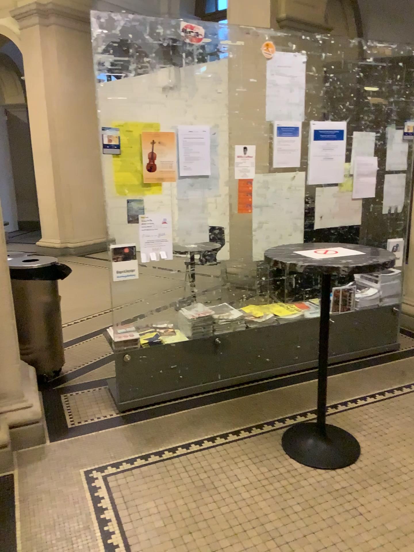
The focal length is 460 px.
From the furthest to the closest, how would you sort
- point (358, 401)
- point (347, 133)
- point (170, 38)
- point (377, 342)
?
1. point (377, 342)
2. point (347, 133)
3. point (358, 401)
4. point (170, 38)

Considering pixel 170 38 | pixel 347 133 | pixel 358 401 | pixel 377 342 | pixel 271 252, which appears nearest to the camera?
pixel 271 252

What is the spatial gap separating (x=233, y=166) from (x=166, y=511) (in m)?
2.02

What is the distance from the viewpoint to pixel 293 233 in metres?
3.31

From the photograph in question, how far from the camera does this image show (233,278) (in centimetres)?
312

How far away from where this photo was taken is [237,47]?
2.85 metres

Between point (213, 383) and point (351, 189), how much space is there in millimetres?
1758

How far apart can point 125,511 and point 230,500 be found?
1.63 ft

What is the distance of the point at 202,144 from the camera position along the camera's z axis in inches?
112

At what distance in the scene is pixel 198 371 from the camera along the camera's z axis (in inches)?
126

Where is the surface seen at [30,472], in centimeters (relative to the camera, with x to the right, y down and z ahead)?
(-92, 106, 239)

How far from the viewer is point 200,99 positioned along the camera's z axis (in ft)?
9.23

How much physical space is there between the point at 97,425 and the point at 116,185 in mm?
1471

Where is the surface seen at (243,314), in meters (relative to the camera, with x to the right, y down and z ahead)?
(0.27, 0.33, 3.32)

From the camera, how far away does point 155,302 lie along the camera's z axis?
299cm

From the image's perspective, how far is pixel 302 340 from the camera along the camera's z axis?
3535 mm

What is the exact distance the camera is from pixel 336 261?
218 centimetres

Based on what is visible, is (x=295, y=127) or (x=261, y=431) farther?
(x=295, y=127)

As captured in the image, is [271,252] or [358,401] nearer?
[271,252]

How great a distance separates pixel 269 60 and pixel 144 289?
5.51ft

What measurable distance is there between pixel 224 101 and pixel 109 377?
2.07 meters

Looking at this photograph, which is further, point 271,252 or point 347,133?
point 347,133

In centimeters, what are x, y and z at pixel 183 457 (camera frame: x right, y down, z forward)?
(-13, 103, 251)
